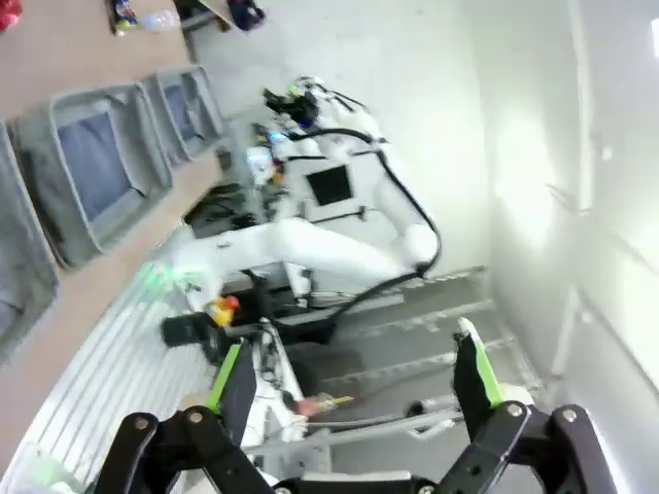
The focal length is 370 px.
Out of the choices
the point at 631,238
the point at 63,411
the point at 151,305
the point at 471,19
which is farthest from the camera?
the point at 471,19

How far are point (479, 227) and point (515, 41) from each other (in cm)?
211.9

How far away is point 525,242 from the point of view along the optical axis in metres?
2.981

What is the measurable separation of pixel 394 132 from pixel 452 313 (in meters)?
1.942

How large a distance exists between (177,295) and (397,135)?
10.104ft

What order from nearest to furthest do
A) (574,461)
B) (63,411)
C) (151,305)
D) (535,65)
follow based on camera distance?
1. (574,461)
2. (63,411)
3. (151,305)
4. (535,65)

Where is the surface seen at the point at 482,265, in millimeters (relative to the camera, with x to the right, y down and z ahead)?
(1725, 139, 4136)

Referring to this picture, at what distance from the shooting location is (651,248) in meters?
1.405

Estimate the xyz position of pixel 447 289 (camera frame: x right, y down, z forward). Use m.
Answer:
(1.272, 0.413, 4.077)

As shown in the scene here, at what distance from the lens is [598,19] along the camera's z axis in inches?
52.33

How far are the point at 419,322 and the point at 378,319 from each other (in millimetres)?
439

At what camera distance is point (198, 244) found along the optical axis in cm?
99.6

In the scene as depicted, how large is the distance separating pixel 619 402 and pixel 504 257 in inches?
78.49

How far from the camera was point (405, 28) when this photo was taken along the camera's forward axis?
308.8 centimetres

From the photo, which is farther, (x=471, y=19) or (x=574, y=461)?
(x=471, y=19)

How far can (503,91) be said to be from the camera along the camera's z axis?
2.814 metres

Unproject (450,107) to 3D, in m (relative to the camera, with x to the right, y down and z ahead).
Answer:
(1.154, -1.450, 3.414)

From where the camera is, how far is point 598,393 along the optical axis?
1.968m

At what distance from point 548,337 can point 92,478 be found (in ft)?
10.368

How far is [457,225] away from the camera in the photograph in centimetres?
395.2

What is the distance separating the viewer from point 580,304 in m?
2.189

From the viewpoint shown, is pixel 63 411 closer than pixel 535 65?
Yes
